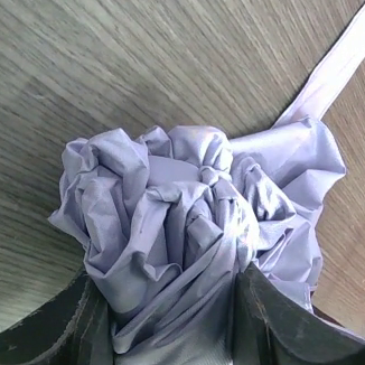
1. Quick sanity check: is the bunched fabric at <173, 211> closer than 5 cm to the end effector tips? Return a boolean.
true
